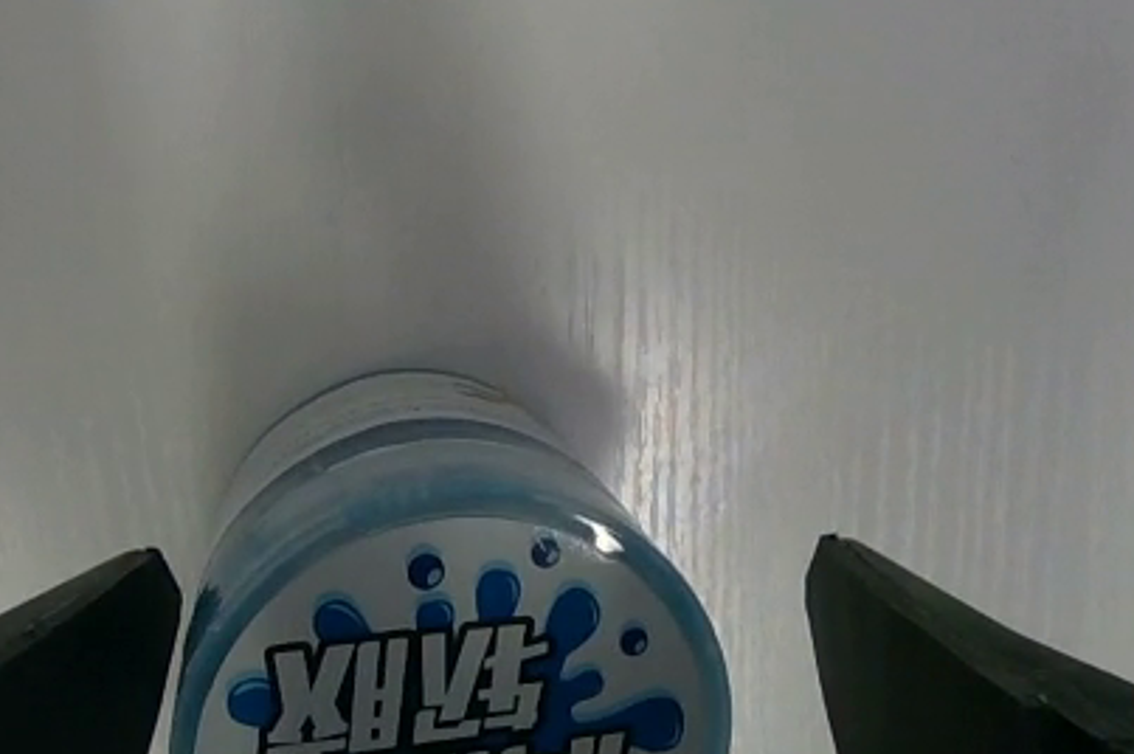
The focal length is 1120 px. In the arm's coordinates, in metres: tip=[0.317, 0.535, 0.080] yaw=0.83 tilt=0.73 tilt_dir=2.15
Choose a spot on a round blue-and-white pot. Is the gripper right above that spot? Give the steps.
Round blue-and-white pot: at (446, 710)
Where the gripper would land: (489, 565)
Offset right in the picture ~ -0.010 m
Offset up in the picture ~ -0.008 m
Picture right, in the arm's axes = (cos(yaw), sin(yaw)) = (cos(0.83), sin(0.83)) = (0.675, 0.738)
Picture up, in the arm's axes = (-sin(yaw), cos(yaw)) = (-0.738, 0.675)
Move = offset right * picture right + offset up * picture up = -0.010 * (0.675, 0.738) + (-0.008) * (-0.738, 0.675) = (-0.001, -0.013) m
New position = tip + move = (0.317, 0.535) + (-0.001, -0.013) = (0.316, 0.522) m
Length of the move = sqrt((-0.001)**2 + (-0.013)**2) = 0.013 m
Lined up (within 0.02 m)? 0.013 < 0.02, so yes
